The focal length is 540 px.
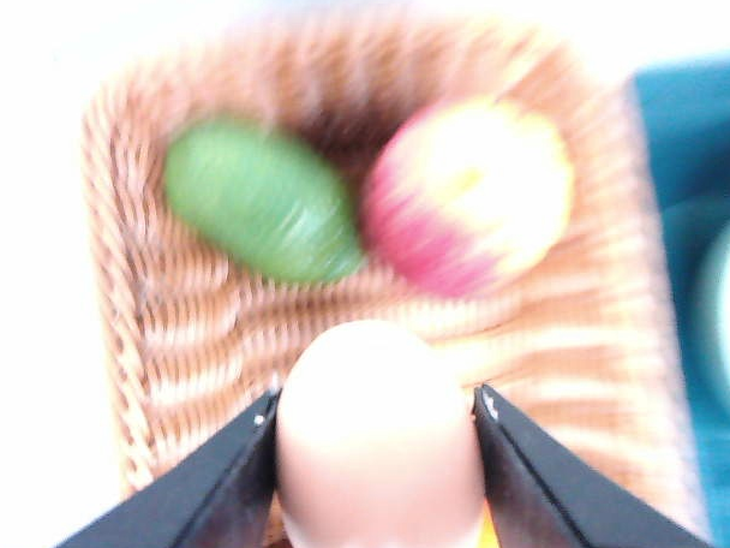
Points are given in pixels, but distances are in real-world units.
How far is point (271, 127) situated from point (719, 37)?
231 millimetres

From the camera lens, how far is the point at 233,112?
227mm

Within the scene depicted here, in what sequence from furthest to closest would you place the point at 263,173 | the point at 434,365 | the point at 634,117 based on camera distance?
the point at 634,117, the point at 263,173, the point at 434,365

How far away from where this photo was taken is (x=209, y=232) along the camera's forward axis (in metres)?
0.205

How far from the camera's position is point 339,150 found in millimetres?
251

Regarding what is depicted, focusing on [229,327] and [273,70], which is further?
[229,327]

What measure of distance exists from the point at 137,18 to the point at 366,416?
0.806 ft

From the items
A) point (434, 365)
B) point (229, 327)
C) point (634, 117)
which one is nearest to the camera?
point (434, 365)

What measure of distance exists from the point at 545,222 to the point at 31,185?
0.229 m

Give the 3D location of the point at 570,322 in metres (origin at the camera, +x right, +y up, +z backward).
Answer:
(0.084, -0.020, -0.220)

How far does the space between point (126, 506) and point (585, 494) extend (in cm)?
6.6

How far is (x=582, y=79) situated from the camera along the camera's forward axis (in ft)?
0.669

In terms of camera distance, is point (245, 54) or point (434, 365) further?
point (245, 54)

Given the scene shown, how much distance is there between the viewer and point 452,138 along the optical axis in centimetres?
18.9

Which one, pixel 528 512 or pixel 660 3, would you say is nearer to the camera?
pixel 528 512

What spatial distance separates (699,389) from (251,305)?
21.7cm

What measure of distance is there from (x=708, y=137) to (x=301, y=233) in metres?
0.212

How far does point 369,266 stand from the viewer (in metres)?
0.251

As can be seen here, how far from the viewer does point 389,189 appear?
0.616 feet

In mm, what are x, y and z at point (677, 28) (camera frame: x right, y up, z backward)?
(159, 125, -272)

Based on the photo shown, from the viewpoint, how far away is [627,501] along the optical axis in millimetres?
78

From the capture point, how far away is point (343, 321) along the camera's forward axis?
25.0 centimetres

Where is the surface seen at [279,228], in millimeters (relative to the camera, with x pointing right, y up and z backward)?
(-32, 17, -202)
